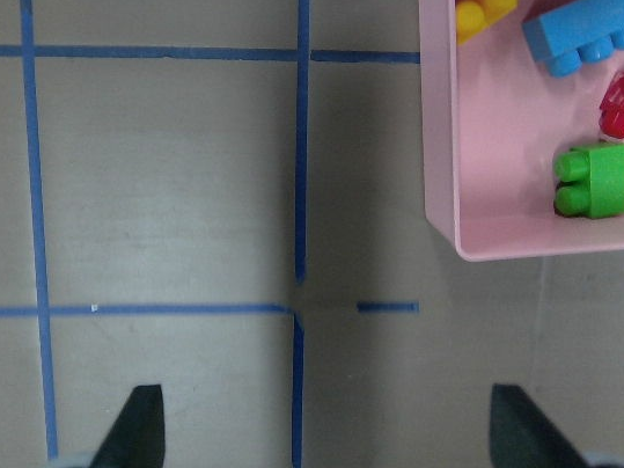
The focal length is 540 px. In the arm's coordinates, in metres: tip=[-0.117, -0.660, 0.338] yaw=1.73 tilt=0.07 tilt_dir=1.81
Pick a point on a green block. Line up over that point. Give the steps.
Green block: pixel (593, 173)
Spot straight below the gripper: (280, 223)
Offset right in the picture ≈ 0.276 m
Offset up in the picture ≈ 0.043 m
Picture right, in the arm's axes = (cos(yaw), sin(yaw)) = (cos(1.73), sin(1.73)) = (-0.159, 0.987)
Picture up, in the arm's axes = (-sin(yaw), cos(yaw)) = (-0.987, -0.159)
Move = offset right * picture right + offset up * picture up = 0.276 * (-0.159, 0.987) + 0.043 * (-0.987, -0.159) = (-0.086, 0.266) m
Target = tip + move = (-0.117, -0.660) + (-0.086, 0.266) = (-0.203, -0.394) m
Distance to move = sqrt((-0.086)^2 + 0.266^2) = 0.280 m
Lined up to begin with (within 0.02 m)? 0.280 >= 0.02, so no
